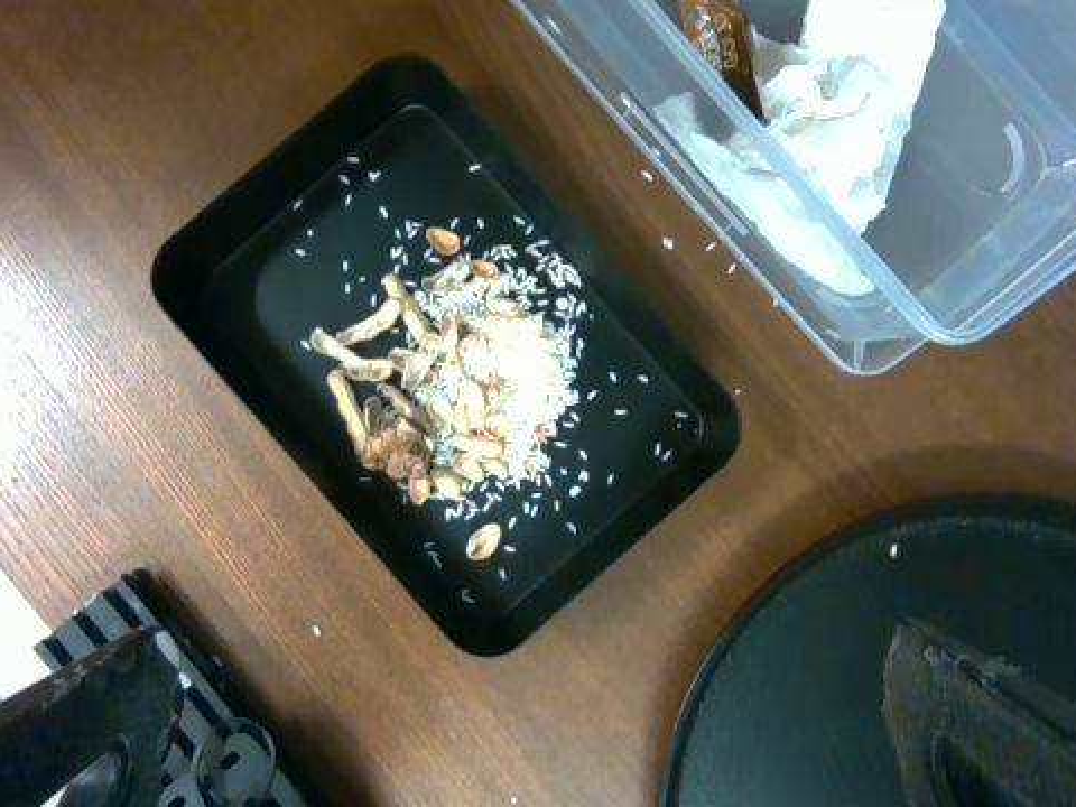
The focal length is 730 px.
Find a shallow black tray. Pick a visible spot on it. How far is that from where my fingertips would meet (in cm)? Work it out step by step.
Where the fingertips would meet: pixel (530, 663), depth ≈ 9.5 cm
Shallow black tray: pixel (254, 283), depth ≈ 40.6 cm
Ahead = object depth - fingertip depth = 40.6 - 9.5 = 31.1 cm
Right of the fingertips ≈ -15.7 cm
Down from the fingertips ≈ -10.2 cm
Distance = √(ahead² + right² + down²) = √(31.1² + (-15.7)² + (-10.2)²) = 36.3 cm
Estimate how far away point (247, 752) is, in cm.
37.2
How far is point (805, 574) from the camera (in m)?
0.40
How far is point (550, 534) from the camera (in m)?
0.41
